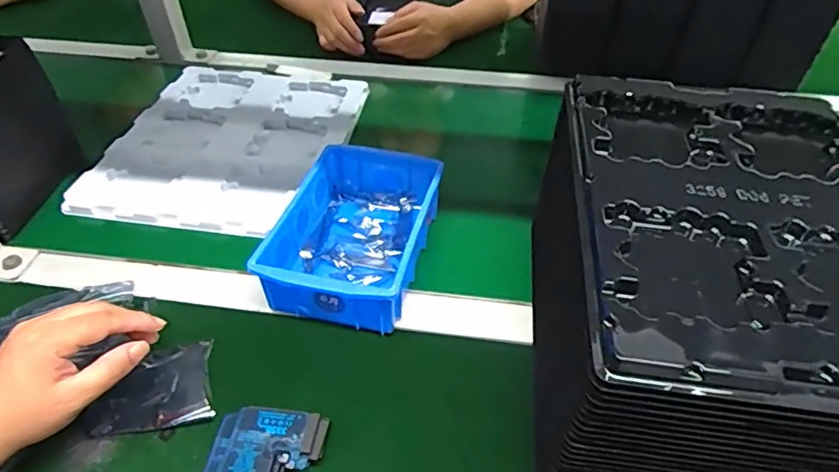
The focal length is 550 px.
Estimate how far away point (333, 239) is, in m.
0.508
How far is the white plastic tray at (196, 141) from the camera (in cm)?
70.0
